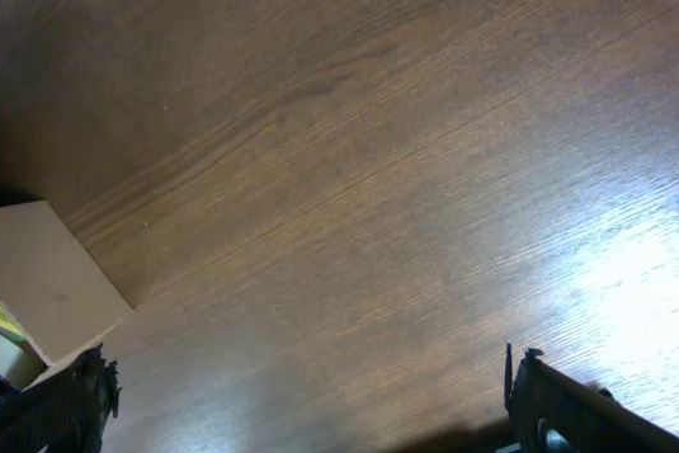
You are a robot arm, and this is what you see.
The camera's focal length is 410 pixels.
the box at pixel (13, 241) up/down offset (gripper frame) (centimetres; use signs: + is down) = 7.6
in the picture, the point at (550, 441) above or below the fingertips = below
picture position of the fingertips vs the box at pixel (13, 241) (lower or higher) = lower
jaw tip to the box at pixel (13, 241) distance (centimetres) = 33.6
